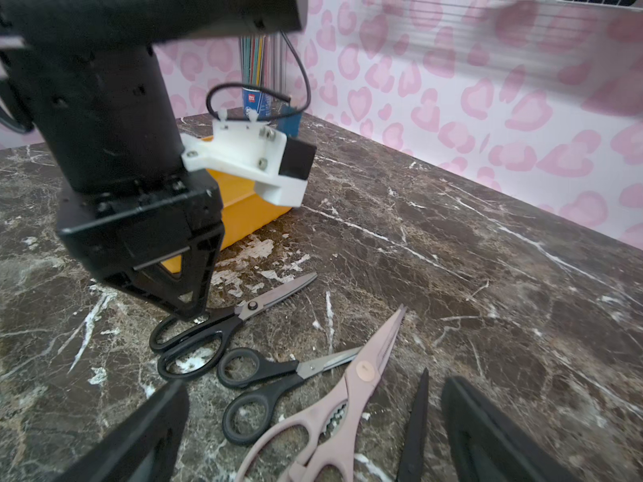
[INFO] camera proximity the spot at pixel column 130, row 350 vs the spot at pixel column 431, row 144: spot at pixel column 130, row 350
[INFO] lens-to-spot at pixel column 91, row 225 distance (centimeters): 10
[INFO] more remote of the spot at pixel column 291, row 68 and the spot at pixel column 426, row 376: spot at pixel column 291, row 68
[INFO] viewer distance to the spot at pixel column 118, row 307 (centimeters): 25
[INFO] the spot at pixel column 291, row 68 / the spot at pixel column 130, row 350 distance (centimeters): 79
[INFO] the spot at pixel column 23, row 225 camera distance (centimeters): 32
